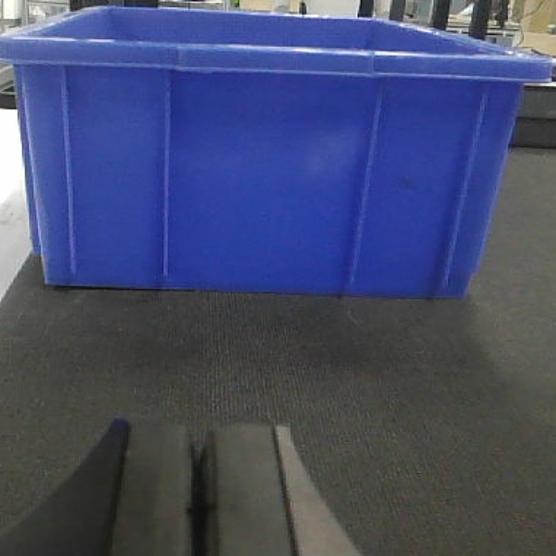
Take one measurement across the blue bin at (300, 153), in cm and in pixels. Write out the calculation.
Actual size ≈ 31.7 cm
Edge pixels: (23, 144), (503, 160)
Size in pixels = √((503 - 23)² + (160 - 144)²) = 480 px
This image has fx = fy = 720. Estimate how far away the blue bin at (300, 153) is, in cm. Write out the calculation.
Distance = focal length × actual size / size in pixels = 720 × 31.7 / 480 = 47.5 cm
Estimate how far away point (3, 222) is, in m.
0.714
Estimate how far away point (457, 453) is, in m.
0.355
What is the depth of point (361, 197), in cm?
48.6
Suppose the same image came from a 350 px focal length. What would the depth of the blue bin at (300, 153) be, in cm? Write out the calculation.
Distance = focal length × actual size / size in pixels = 350 × 31.7 / 480 = 23.1 cm
